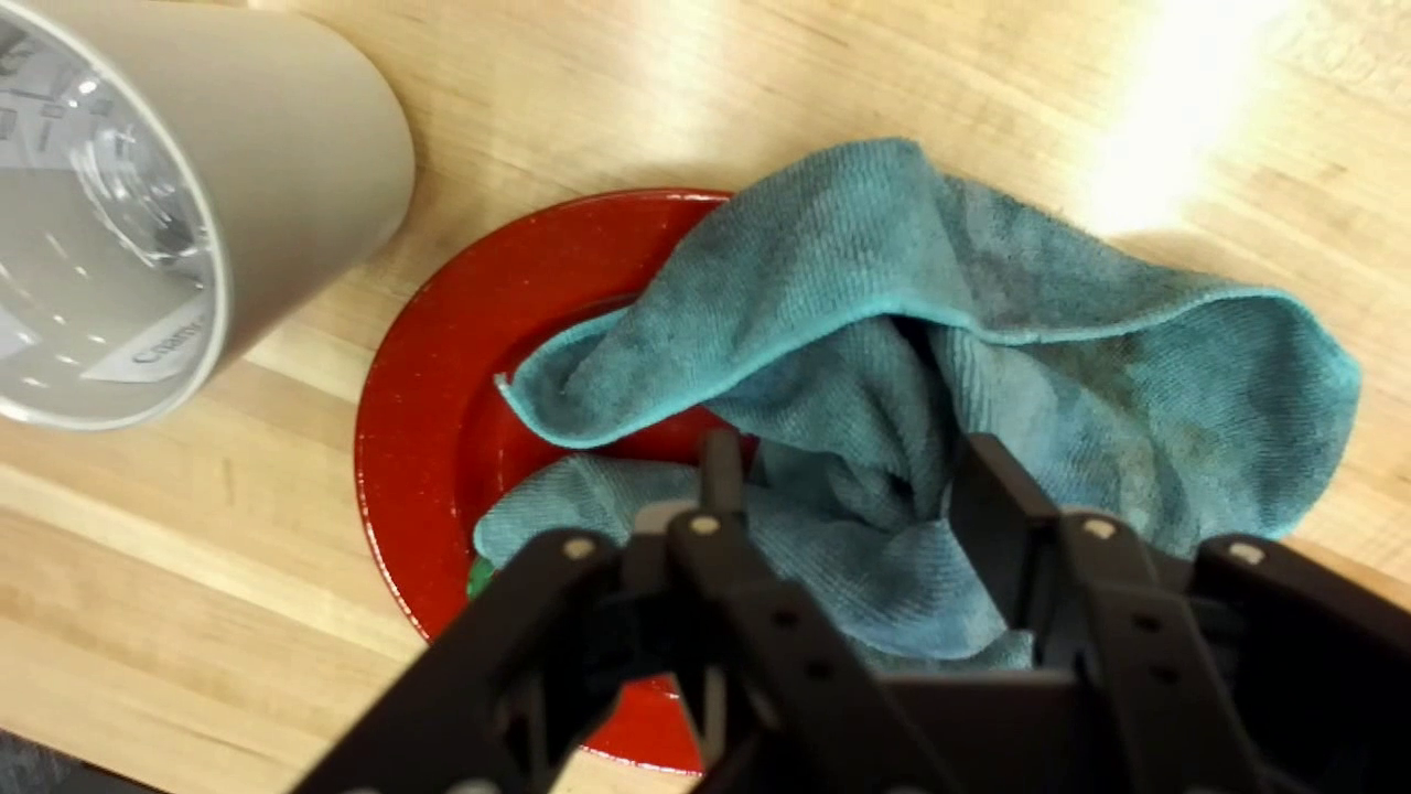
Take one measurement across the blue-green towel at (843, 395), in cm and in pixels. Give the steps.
Physical size ≈ 25.5 cm
Edges: (548, 341), (1326, 485)
Size in the image = √((1326 − 548)² + (485 − 341)²) = 791 px
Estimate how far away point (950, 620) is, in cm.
21.4
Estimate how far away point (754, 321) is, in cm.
22.0
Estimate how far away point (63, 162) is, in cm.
23.0
